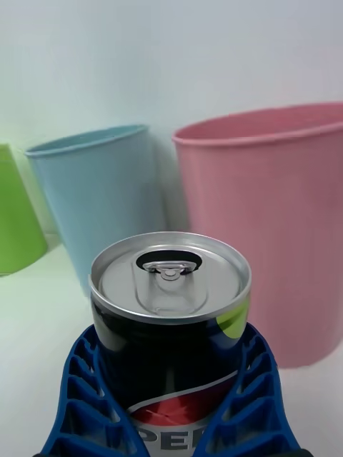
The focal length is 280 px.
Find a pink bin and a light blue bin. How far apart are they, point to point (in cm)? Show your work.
Pink bin: at (280, 191), depth ≈ 19.2 cm
Light blue bin: at (93, 193), depth ≈ 32.5 cm
Offset in the image plane ≈ 16.5 cm
Depth offset = 32.5 - 19.2 = 13.3 cm
Total distance = √(offset in the image plane² + depth offset²) = √(16.5² + 13.3²) = 21.2 cm
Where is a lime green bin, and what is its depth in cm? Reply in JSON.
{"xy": [21, 238], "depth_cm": 53.7}
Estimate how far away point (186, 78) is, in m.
0.363
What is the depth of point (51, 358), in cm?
33.7
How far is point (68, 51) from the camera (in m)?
0.427
